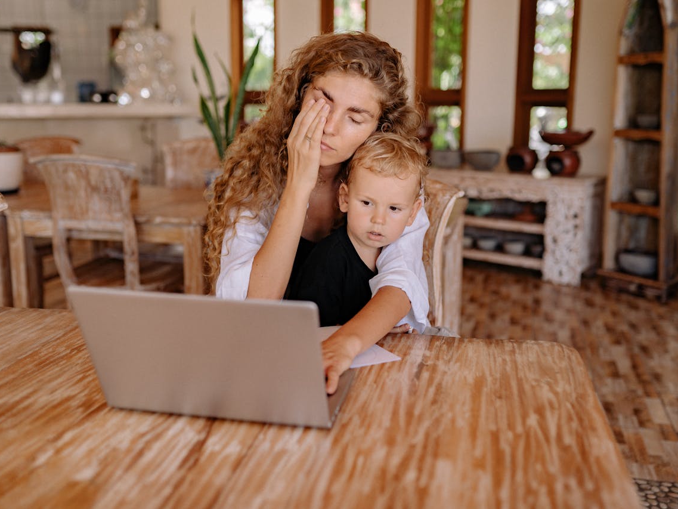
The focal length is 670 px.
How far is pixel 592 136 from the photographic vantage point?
4.26 metres

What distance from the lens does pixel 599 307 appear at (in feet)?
11.8

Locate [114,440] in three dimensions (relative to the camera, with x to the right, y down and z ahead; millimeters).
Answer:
(-260, 215, 776)

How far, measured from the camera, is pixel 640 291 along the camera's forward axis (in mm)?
3797

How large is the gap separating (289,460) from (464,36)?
444cm

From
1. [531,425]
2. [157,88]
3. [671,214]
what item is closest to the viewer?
[531,425]

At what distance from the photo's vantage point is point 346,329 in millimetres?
1042

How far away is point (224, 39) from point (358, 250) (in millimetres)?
4997

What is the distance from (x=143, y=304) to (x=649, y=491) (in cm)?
163

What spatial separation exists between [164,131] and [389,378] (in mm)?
5396

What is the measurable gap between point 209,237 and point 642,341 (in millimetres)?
2329

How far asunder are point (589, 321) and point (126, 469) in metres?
3.02

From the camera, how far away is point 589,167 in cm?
438

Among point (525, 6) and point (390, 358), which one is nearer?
point (390, 358)

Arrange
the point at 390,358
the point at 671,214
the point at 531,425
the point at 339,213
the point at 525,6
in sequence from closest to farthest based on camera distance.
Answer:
the point at 531,425, the point at 390,358, the point at 339,213, the point at 671,214, the point at 525,6

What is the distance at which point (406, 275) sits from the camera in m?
1.28

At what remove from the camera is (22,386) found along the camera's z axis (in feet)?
3.01

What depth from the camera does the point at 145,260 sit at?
3.00 m

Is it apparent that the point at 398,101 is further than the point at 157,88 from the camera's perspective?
No

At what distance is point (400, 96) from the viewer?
148 cm

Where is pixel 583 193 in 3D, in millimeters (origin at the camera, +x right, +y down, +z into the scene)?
(1432, -360, 3935)

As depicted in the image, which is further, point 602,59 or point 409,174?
point 602,59

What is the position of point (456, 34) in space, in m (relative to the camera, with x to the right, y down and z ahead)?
(0.86, -1.60, 4.89)
